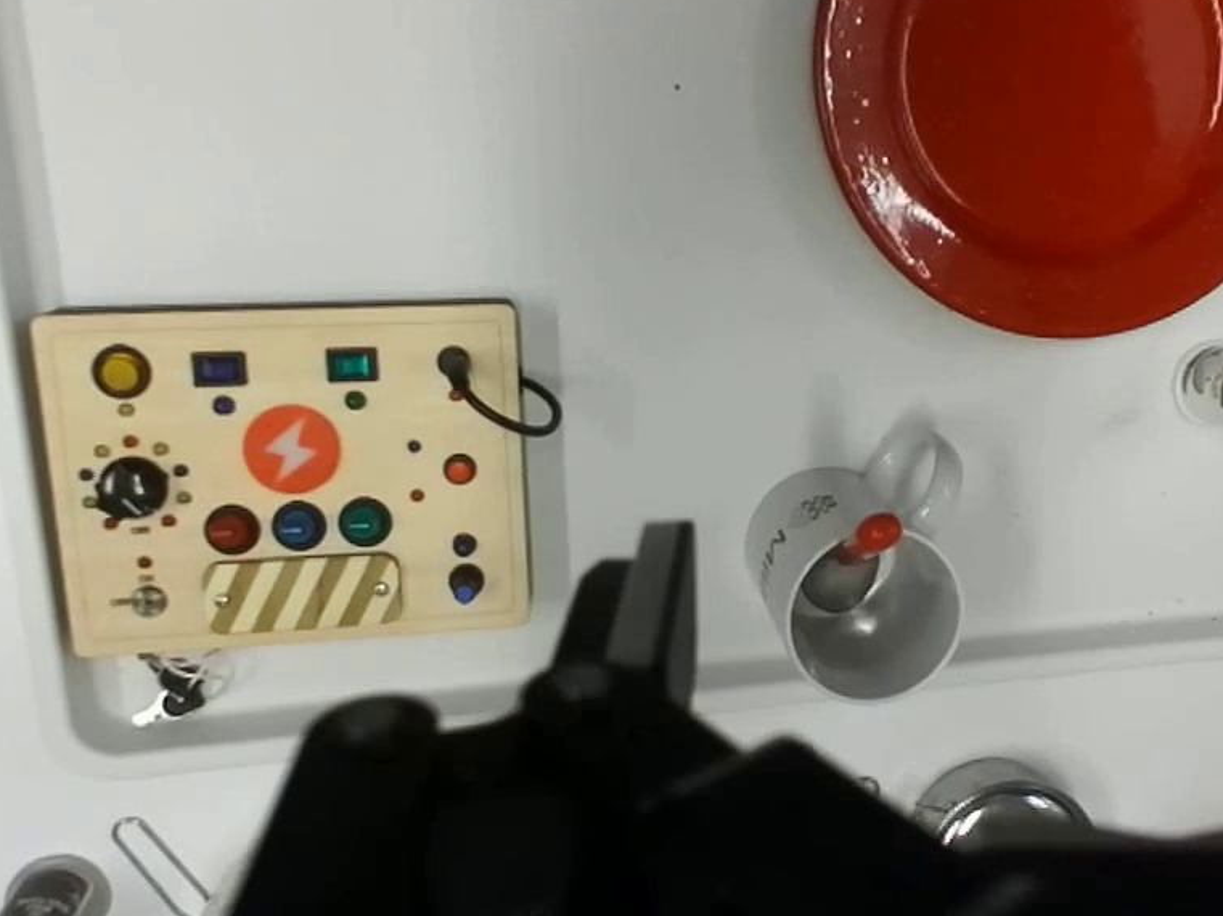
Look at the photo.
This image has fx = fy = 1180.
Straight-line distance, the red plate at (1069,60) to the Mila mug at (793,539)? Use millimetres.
263 millimetres
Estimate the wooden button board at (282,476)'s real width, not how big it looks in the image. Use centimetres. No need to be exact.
19 centimetres
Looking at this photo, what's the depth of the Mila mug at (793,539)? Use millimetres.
522 millimetres
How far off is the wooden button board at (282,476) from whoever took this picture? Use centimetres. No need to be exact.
51 centimetres
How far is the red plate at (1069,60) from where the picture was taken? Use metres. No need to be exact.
0.56 metres
